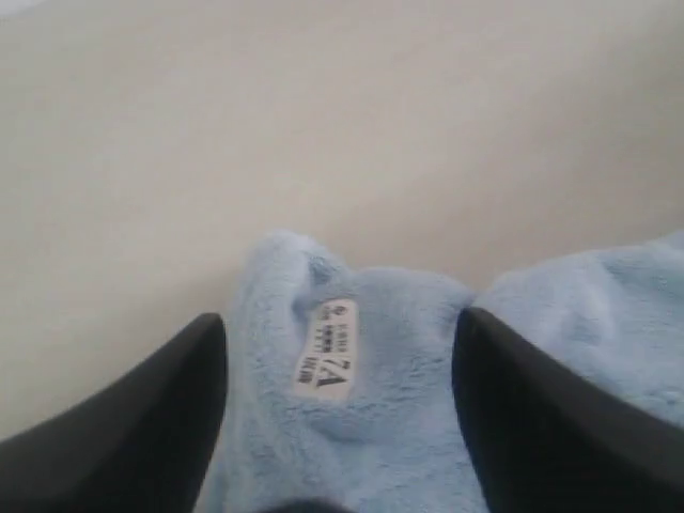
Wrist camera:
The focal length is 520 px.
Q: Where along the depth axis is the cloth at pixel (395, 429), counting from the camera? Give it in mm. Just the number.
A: 179
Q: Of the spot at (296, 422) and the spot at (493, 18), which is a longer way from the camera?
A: spot at (493, 18)
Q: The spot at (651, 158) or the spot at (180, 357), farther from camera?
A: spot at (651, 158)
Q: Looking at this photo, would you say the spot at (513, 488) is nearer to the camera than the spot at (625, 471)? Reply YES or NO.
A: NO
